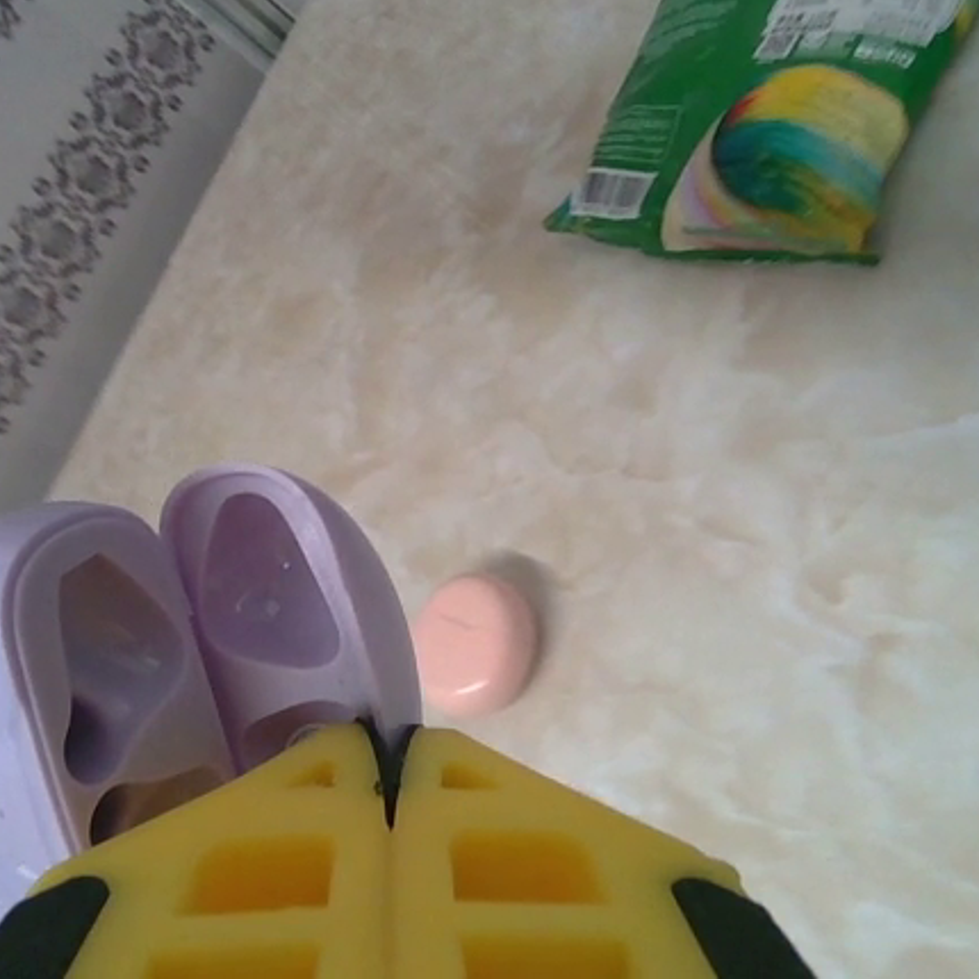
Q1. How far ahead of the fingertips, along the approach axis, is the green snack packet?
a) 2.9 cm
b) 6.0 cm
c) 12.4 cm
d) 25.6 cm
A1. d

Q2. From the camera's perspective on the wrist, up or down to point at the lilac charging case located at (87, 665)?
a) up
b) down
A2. a

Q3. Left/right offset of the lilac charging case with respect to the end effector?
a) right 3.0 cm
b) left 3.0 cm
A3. b

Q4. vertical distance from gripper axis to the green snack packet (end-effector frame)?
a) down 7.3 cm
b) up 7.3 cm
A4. b

